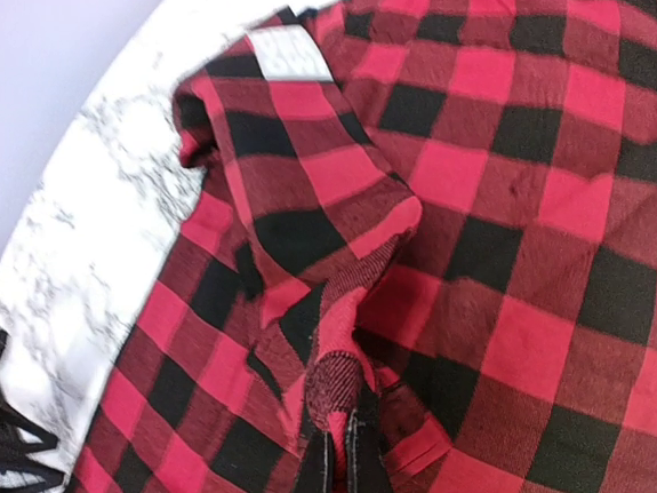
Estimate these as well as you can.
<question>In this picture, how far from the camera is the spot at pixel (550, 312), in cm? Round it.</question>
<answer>From the lens, the spot at pixel (550, 312) is about 16 cm away.</answer>
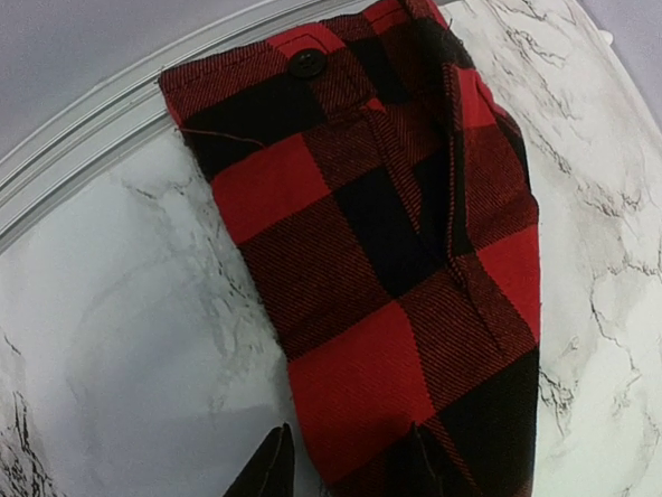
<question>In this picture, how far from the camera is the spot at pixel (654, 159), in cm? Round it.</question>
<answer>From the lens, the spot at pixel (654, 159) is about 15 cm away.</answer>
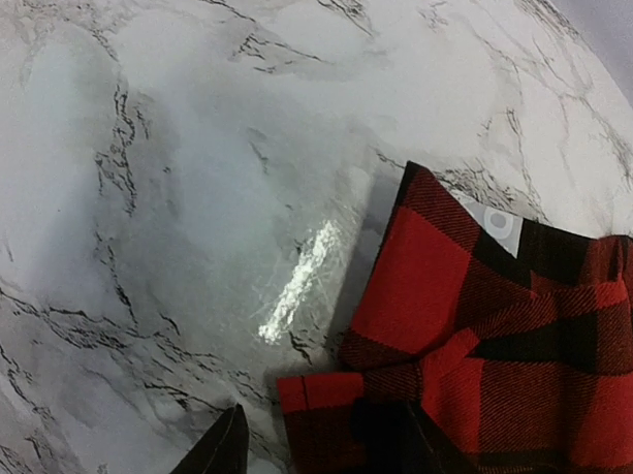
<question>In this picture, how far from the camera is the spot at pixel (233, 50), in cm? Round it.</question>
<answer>From the lens, the spot at pixel (233, 50) is about 11 cm away.</answer>
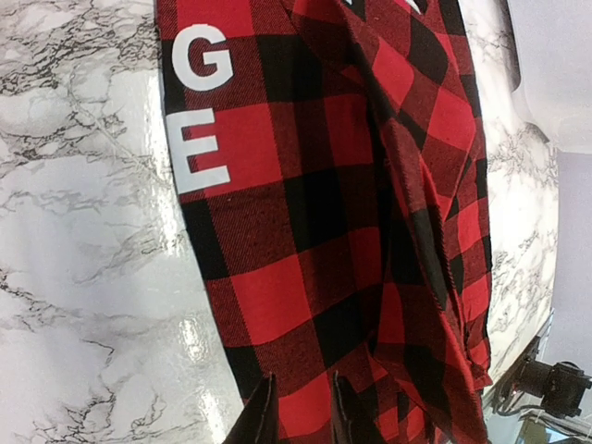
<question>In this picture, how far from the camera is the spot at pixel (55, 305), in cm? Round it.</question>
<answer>From the lens, the spot at pixel (55, 305) is about 11 cm away.</answer>
